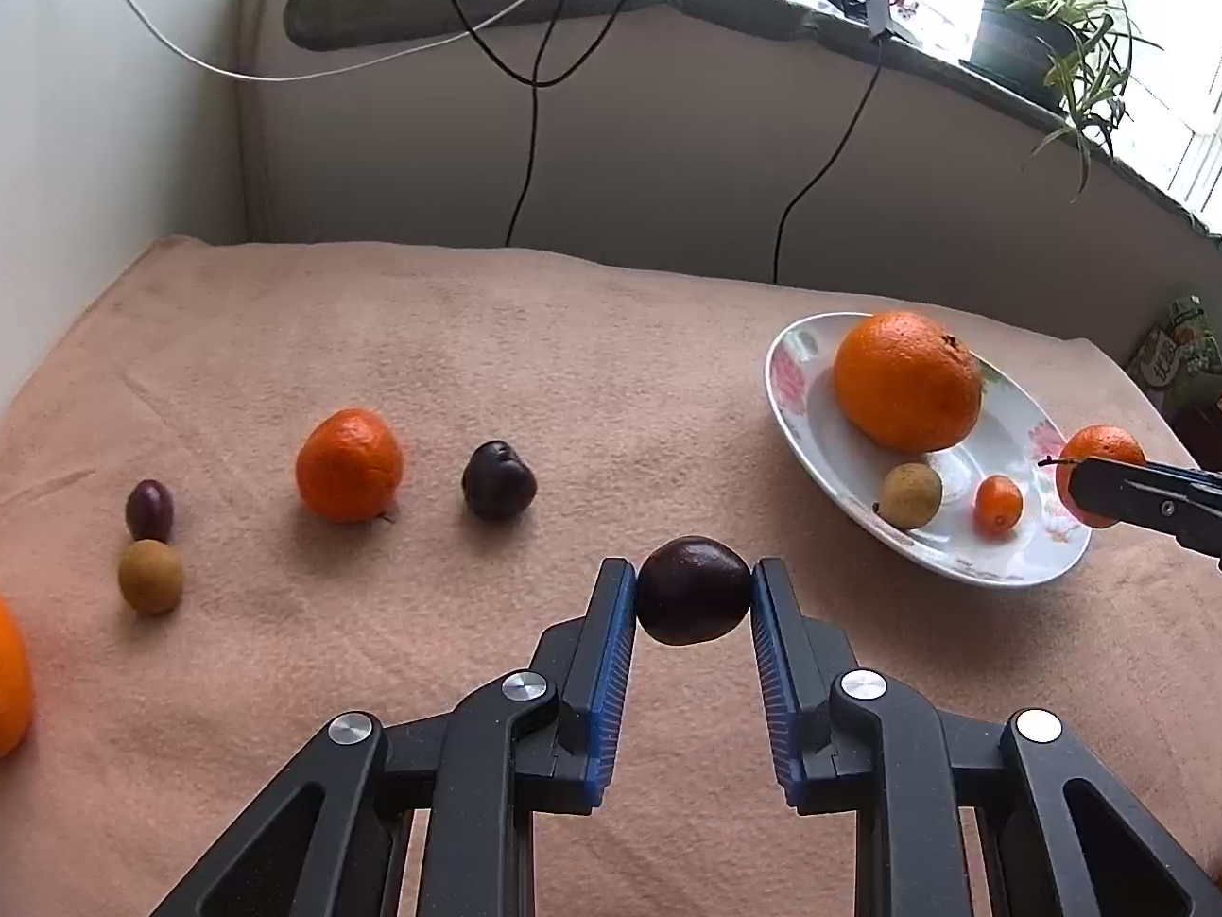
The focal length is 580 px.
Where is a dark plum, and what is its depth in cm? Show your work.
Position in the image: (693, 592)
Endpoints: (636, 590), (752, 590)
Size in the image = 752 - 636 = 116 px
Real size ≈ 2.3 cm
Depth = focal length * real size / size in the image = 580 * 2.3 / 116 = 11.5 cm
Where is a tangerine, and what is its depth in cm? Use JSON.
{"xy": [349, 464], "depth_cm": 16.3}
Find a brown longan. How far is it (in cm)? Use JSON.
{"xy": [909, 495], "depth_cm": 22.3}
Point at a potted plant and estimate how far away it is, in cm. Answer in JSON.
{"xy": [1046, 25], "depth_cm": 38.9}
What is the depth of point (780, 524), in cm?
22.7
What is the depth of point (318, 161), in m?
0.37
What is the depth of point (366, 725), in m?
0.06
